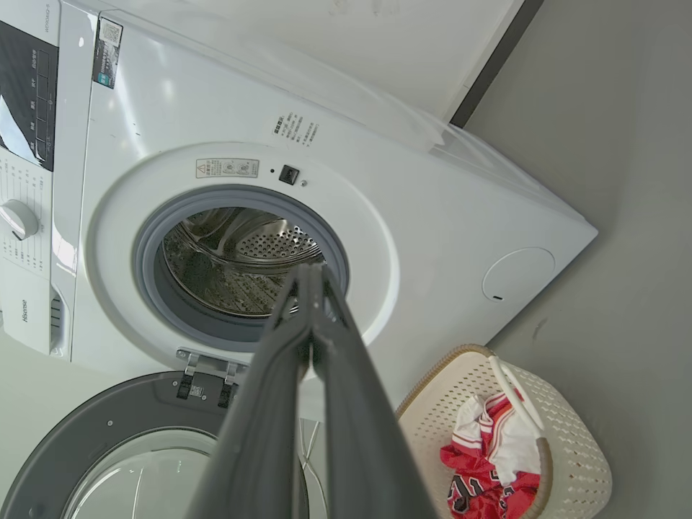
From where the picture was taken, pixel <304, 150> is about 42.0 centimetres away.
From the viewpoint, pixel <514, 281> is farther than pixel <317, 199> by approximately 10.7 centimetres.
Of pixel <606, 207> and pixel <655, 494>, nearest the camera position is pixel <655, 494>.
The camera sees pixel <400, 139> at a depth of 43.9 centimetres.
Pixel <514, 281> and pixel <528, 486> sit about 28.7 centimetres from each other.
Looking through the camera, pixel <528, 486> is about 50.2 centimetres away.
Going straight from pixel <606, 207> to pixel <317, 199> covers 45.7 centimetres.
